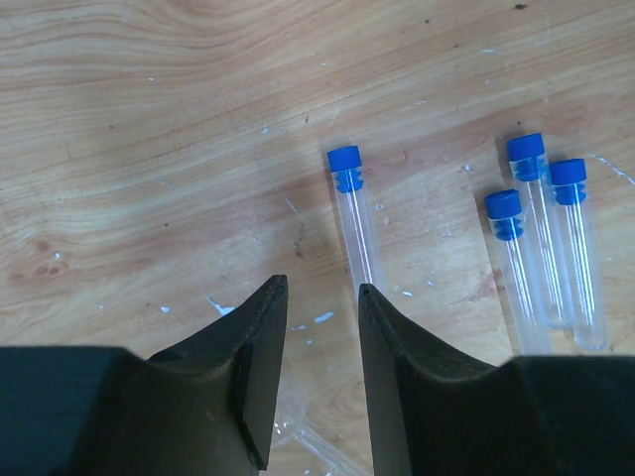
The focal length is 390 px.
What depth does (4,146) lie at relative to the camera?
159 millimetres

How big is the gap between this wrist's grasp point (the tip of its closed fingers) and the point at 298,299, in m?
0.025

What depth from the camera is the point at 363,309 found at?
0.124 metres

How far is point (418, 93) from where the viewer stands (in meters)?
0.155

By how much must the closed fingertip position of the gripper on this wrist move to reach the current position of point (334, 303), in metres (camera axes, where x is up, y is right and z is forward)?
(-0.009, 0.006, 0.022)

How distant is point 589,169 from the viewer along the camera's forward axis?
16.1cm

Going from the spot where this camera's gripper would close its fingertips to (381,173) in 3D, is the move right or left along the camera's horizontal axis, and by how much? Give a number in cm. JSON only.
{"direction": "right", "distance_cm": 2.5}

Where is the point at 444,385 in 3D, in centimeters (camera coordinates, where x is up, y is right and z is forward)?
(-1.6, 1.3, 4.3)

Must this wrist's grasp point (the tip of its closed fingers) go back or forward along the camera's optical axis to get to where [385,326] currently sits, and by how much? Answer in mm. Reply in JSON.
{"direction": "back", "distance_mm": 52}

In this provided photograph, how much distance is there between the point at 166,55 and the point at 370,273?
0.122 meters

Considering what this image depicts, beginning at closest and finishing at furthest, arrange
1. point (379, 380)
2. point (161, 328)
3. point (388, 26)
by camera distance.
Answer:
point (379, 380) < point (388, 26) < point (161, 328)

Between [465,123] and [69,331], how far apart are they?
0.639 ft

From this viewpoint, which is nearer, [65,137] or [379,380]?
[379,380]

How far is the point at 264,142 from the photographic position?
15.9 cm

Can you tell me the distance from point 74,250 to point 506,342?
19.5 cm

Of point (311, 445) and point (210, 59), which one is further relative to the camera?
point (311, 445)

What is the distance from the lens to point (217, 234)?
165 millimetres

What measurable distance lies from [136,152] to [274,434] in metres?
0.141

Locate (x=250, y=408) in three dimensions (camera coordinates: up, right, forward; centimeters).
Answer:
(-3.4, -1.5, 7.8)

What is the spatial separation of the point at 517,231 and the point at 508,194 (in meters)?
0.016

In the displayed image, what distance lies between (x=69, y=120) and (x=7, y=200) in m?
0.045

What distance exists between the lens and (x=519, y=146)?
149 mm

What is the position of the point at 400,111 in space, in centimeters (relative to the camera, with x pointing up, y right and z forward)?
(5.3, 3.1, 15.7)

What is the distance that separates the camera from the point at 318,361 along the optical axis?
176 millimetres

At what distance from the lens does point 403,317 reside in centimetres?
10.6

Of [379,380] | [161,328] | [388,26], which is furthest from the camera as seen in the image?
[161,328]
